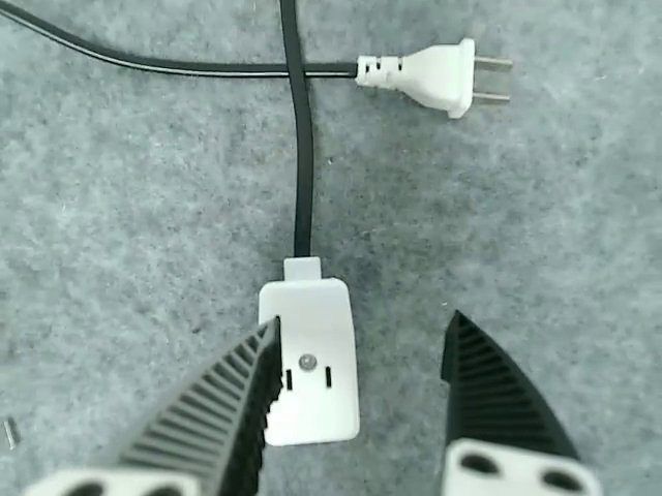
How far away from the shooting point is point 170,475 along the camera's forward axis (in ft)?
0.238

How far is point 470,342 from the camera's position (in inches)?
4.14

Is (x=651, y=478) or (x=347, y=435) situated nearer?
(x=347, y=435)

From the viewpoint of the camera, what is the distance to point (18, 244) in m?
0.158

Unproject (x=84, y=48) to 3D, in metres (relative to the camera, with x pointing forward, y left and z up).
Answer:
(0.158, 0.083, 0.068)

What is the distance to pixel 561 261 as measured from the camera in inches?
6.66

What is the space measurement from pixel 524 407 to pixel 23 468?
162 millimetres

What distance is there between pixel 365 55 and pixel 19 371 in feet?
0.527

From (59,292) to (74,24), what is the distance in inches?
3.62

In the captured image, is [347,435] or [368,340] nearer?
[347,435]

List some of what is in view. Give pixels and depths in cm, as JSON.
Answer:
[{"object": "white two-prong plug", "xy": [434, 75], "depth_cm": 15.6}, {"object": "white outlet socket", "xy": [308, 362], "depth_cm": 14.1}]

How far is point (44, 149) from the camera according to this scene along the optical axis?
0.159m

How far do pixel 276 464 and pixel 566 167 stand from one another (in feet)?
0.482

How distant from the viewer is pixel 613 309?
0.170 meters

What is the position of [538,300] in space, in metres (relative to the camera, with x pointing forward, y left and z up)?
(0.168, -0.075, -0.019)

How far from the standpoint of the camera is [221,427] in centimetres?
8.5

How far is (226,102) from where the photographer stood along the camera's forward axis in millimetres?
162

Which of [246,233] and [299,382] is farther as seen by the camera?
[246,233]
